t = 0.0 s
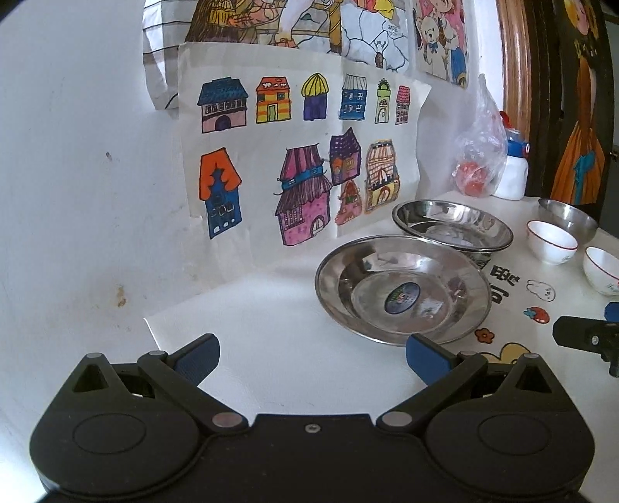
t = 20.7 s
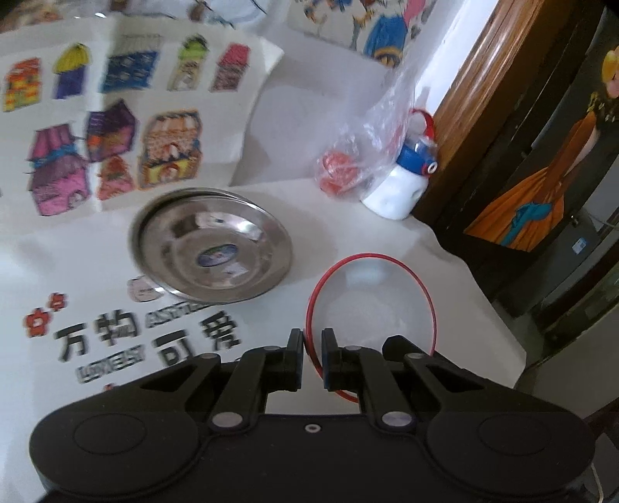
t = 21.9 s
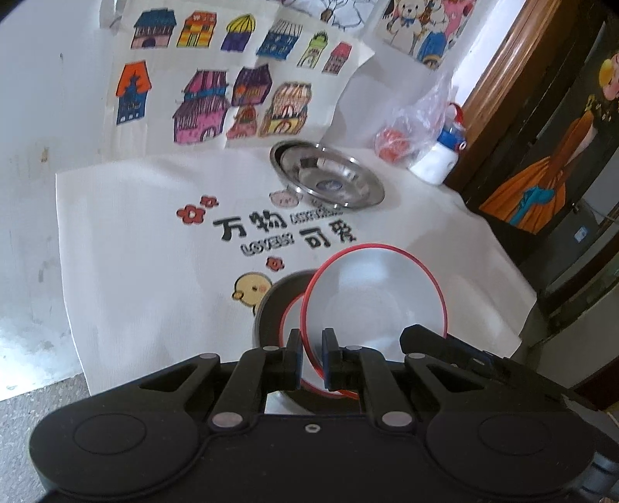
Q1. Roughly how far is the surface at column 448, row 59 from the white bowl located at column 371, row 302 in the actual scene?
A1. 66.7 centimetres

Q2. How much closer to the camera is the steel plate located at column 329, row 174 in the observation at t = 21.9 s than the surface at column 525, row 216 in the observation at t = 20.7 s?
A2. 38.8 centimetres

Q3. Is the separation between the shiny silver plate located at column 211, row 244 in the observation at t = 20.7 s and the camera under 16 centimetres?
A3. no

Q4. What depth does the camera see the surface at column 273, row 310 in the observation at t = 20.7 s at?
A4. 29.9 centimetres

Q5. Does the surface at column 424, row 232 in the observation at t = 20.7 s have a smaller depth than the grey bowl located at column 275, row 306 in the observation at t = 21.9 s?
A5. no

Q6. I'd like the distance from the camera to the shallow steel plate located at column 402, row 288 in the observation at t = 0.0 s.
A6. 27.2 centimetres

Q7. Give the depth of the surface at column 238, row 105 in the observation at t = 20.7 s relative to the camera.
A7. 31.3 centimetres

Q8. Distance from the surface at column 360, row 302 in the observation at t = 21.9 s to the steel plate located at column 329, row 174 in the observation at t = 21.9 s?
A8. 31.0 centimetres

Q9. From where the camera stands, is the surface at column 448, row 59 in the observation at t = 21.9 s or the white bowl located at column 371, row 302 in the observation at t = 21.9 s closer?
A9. the white bowl located at column 371, row 302 in the observation at t = 21.9 s

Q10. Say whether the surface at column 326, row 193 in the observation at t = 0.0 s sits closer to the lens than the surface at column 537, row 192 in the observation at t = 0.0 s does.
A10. yes

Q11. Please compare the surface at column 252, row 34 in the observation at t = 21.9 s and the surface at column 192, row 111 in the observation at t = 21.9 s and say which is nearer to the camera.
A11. the surface at column 252, row 34 in the observation at t = 21.9 s

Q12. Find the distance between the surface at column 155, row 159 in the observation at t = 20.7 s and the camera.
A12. 29.3 centimetres

